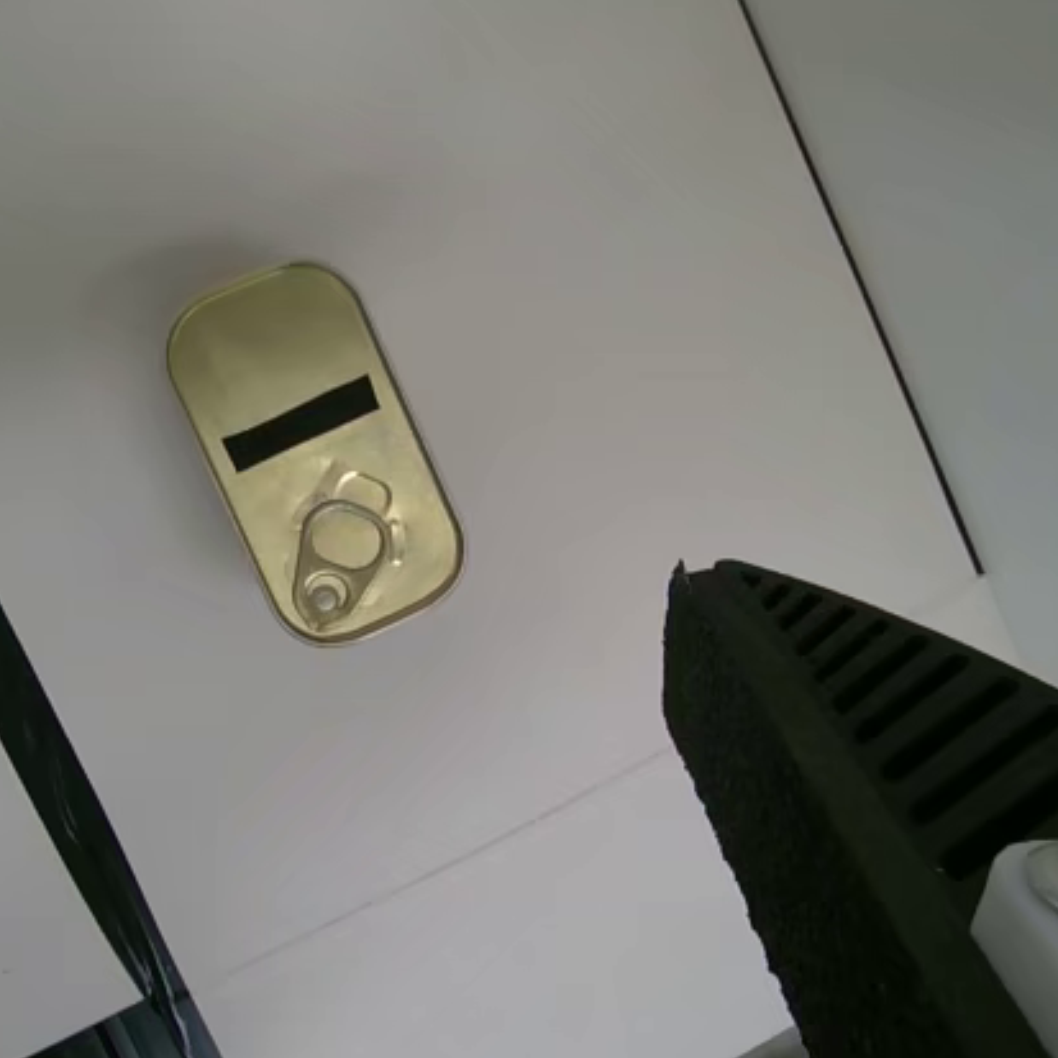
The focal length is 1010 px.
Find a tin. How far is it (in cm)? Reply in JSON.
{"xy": [311, 454], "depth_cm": 27.2}
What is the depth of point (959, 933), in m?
0.063
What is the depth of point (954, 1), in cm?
26.5
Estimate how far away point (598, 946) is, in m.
0.333
